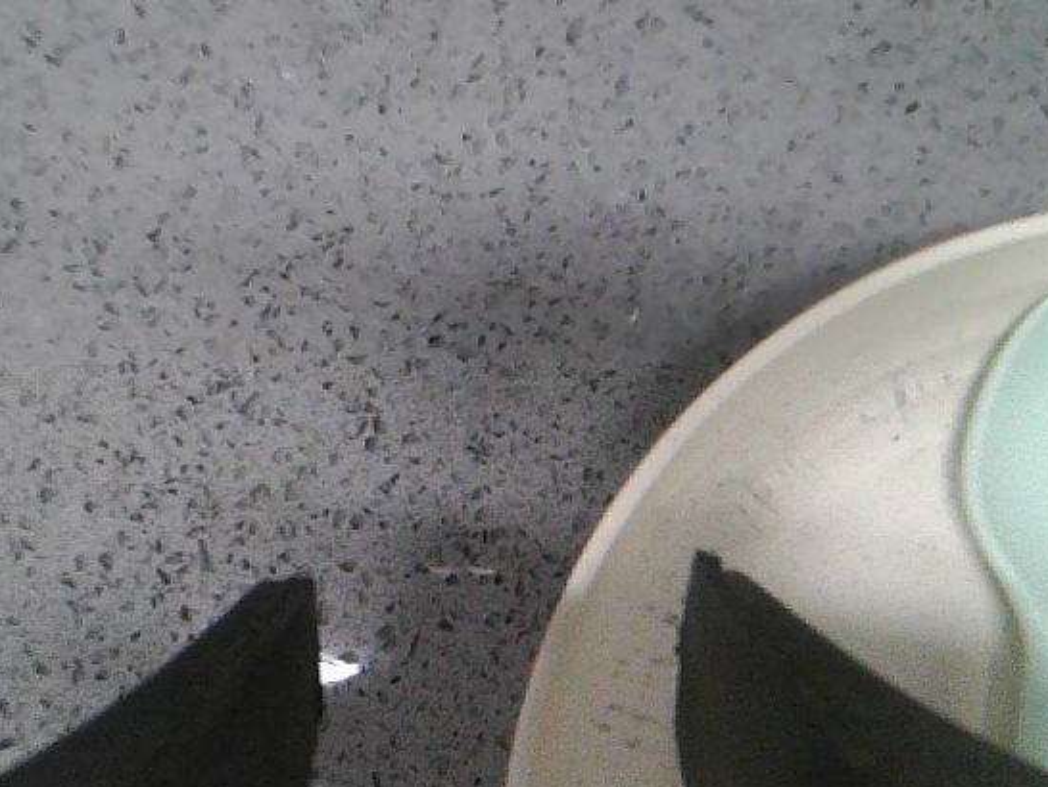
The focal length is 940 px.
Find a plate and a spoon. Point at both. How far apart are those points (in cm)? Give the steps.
Plate: at (810, 469), depth ≈ 15.6 cm
Spoon: at (1033, 446), depth ≈ 15.0 cm
Gap in the image plane ≈ 3.3 cm
Depth gap = 15.6 - 15.0 = 0.6 cm
Straight-line distance = √(gap in the image plane² + depth gap²) = √(3.3² + 0.6²) = 3.4 cm
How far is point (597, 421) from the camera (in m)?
0.165
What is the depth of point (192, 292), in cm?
17.4
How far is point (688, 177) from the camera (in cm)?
17.0
